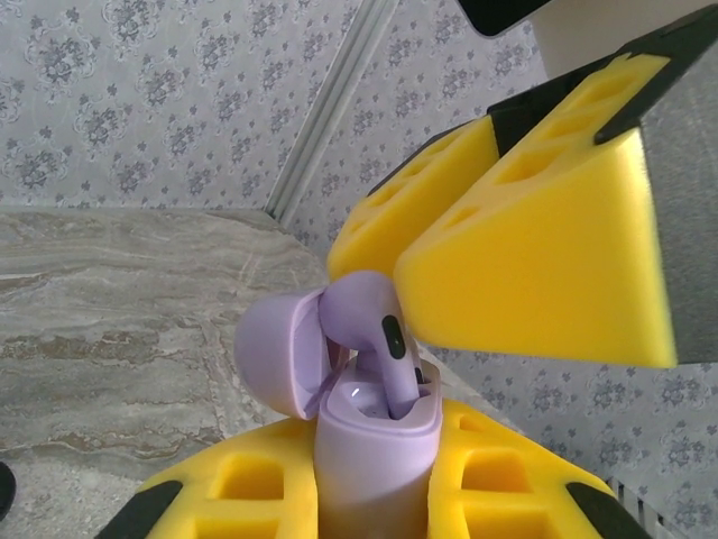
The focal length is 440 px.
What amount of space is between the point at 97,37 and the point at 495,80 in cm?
53.3

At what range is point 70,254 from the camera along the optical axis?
1.527 feet

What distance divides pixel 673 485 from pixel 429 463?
742 millimetres

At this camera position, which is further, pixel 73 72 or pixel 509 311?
pixel 73 72

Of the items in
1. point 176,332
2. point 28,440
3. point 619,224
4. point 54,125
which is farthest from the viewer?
point 54,125

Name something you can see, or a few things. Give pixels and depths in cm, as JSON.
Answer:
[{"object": "lilac charging case", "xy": [370, 449], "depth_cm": 6.3}, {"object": "lid", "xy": [281, 354], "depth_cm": 6.7}, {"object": "lilac earbud", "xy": [365, 314], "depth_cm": 7.7}]

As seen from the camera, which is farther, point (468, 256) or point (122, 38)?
point (122, 38)

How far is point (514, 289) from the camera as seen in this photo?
6.6cm

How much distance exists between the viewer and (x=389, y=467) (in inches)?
2.51

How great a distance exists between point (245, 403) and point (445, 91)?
56.7 cm

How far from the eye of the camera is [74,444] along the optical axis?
307 mm

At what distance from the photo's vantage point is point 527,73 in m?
0.649

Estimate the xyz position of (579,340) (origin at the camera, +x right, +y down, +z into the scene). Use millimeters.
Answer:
(32, 11, 66)

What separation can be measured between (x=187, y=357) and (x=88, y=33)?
360 mm

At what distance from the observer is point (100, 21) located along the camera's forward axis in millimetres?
466

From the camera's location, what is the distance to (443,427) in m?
0.077

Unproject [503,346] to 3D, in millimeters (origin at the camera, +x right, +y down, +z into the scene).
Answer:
(22, 12, 69)

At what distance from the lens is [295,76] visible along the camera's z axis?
0.729 meters
